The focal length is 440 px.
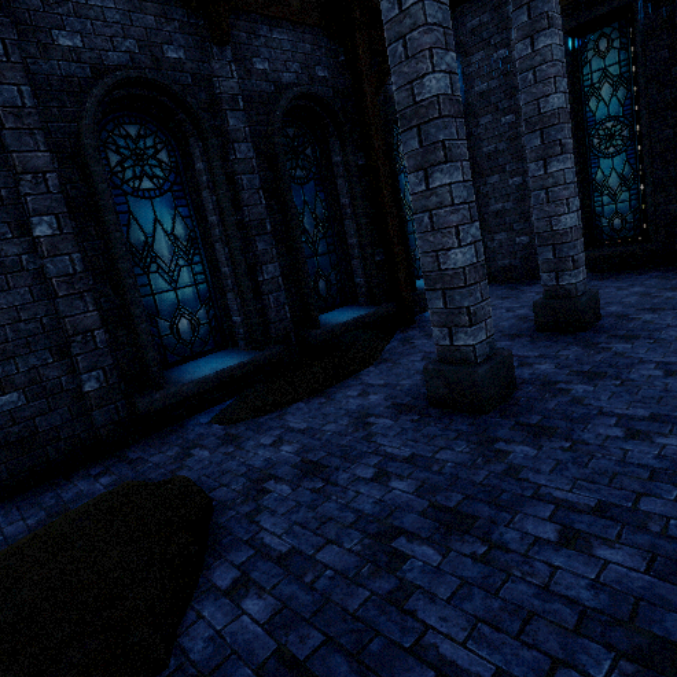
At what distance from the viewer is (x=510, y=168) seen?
1147 centimetres

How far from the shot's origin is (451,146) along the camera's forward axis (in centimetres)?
429

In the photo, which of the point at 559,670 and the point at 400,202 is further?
the point at 400,202

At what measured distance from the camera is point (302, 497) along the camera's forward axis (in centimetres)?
378

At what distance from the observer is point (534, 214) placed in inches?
267

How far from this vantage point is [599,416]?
4.24 m

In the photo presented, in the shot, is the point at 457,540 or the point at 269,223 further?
the point at 269,223

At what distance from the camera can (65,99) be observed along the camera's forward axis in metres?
5.09

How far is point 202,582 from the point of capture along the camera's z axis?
2.97m

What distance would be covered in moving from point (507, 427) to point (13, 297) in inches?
217

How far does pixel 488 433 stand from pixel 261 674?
2.85 metres

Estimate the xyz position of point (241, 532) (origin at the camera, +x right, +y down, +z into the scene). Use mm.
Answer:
(-779, 1526, 3452)

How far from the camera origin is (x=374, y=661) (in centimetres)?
224

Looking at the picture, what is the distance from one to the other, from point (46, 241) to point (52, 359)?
1408 millimetres

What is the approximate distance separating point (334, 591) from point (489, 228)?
447 inches

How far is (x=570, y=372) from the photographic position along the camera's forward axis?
17.6 ft

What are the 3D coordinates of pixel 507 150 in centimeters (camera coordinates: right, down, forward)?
(423, -477, 1138)

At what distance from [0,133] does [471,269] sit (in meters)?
5.40

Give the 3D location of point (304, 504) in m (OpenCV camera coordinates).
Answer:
(-0.30, 1.38, 3.67)

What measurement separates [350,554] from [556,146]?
6.07 metres

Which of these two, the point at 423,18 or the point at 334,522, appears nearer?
the point at 334,522

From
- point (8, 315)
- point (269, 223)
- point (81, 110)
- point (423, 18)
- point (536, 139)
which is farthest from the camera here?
point (269, 223)

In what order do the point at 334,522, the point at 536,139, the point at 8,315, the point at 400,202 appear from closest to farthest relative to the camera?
the point at 334,522 → the point at 8,315 → the point at 536,139 → the point at 400,202
